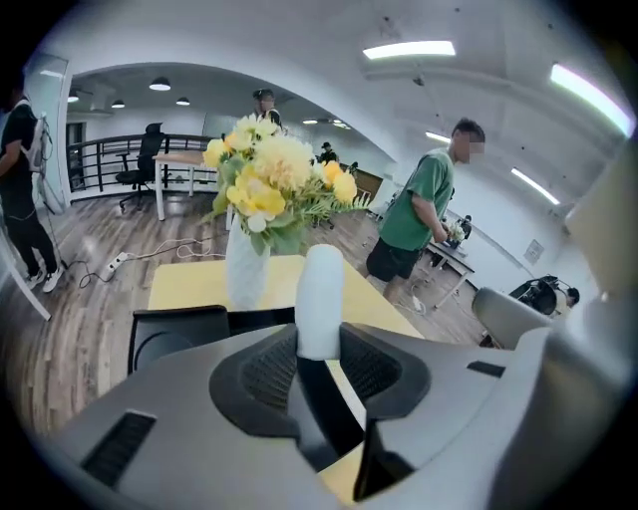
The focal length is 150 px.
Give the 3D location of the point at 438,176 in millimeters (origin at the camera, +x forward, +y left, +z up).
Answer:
(581, -599, 372)

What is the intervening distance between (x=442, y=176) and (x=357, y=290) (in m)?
0.72

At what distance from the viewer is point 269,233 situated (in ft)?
0.53

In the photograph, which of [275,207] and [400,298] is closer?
[275,207]

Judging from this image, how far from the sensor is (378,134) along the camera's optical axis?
11.570 feet

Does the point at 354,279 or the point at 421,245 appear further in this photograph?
the point at 421,245

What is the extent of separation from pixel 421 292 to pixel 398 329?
218.5 cm

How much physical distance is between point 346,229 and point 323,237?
899 millimetres

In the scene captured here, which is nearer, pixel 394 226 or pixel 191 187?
pixel 394 226

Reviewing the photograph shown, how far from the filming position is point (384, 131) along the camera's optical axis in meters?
3.55

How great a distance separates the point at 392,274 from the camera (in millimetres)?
946

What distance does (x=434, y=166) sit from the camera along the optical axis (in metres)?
0.57

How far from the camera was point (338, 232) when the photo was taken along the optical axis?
277.0 centimetres

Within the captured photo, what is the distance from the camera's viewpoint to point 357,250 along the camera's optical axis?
7.974ft

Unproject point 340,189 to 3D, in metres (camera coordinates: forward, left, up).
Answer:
(0.165, -0.027, 0.072)

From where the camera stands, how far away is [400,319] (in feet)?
1.31

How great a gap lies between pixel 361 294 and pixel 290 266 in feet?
0.76
